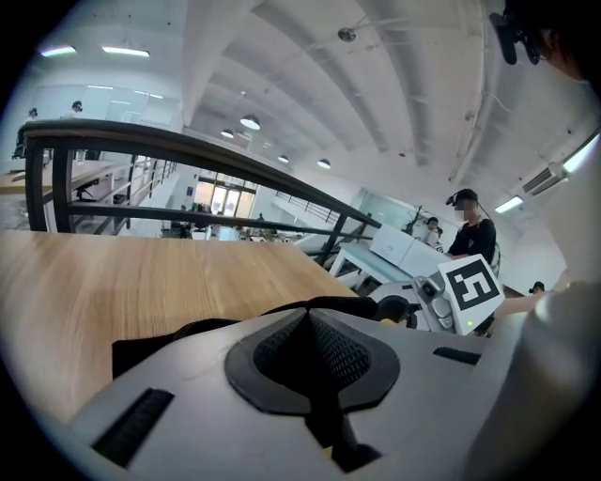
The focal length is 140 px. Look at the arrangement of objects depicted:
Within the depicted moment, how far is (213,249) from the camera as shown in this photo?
338 mm

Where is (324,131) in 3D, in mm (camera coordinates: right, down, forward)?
(748, -4006, 4576)

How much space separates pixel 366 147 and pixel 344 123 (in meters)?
1.56

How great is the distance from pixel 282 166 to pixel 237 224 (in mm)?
7553

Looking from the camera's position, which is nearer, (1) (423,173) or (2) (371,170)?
(1) (423,173)

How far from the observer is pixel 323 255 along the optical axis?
1.13 meters

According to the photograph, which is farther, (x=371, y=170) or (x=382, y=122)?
(x=371, y=170)

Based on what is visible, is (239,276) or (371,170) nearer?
(239,276)

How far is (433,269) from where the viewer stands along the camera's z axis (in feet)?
2.53

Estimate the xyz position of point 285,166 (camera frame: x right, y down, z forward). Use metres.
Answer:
(-1.037, -3.846, 7.081)

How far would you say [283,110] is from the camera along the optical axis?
149.92 inches

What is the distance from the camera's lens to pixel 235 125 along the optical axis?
4402 millimetres

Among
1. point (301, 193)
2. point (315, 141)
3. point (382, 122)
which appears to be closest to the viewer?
point (301, 193)

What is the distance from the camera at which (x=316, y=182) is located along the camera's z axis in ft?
21.20

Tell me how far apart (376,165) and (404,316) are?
6.05m

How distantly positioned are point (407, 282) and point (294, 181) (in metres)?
0.55

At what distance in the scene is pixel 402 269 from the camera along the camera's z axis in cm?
90.7

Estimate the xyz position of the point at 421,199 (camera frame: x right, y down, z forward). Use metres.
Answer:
(3.930, -1.319, 3.919)

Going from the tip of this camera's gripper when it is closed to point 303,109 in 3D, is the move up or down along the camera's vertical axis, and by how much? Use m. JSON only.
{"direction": "up", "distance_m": 4.134}

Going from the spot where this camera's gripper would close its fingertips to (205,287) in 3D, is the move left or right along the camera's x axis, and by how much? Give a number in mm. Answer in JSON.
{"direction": "left", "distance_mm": 192}

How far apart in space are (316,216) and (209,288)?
640.7cm

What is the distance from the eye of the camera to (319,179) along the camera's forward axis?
638.2 centimetres

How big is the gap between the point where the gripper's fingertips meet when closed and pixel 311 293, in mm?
243

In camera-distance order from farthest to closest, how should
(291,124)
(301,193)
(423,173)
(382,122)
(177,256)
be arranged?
(291,124)
(423,173)
(382,122)
(301,193)
(177,256)

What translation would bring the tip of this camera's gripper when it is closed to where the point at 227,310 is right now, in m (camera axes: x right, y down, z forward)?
(-0.135, 0.066, 0.095)

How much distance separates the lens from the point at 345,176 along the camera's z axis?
18.477ft

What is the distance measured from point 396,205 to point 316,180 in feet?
12.20
